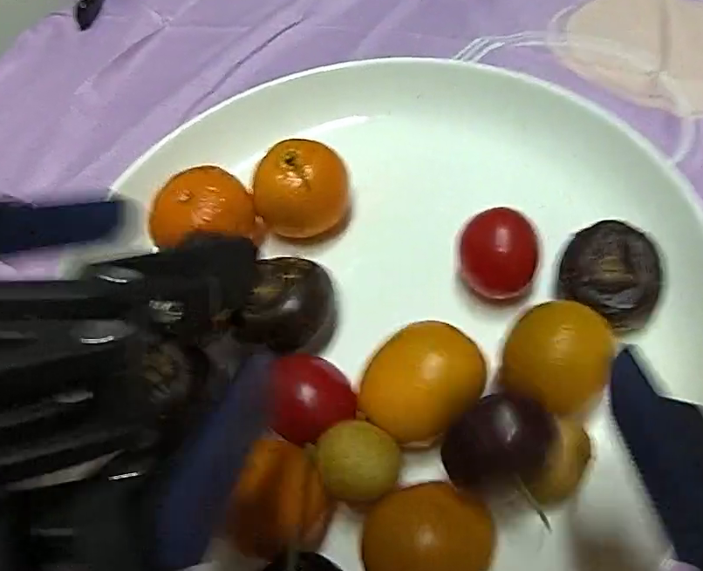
[INFO] pixel x=302, y=109 distance from lens: 10 inches
[INFO] pixel x=380, y=555 distance from viewpoint: 5 inches
[INFO] estimated depth of pixel x=621, y=25: 11 inches
[INFO] pixel x=380, y=555 distance from pixel x=302, y=109: 8 inches
[INFO] true distance pixel x=603, y=247 to pixel x=365, y=50: 8 inches
[INFO] pixel x=365, y=50/pixel x=603, y=247 farther from lens: pixel x=365, y=50
[INFO] pixel x=621, y=25 → pixel x=682, y=257 length: 8 inches
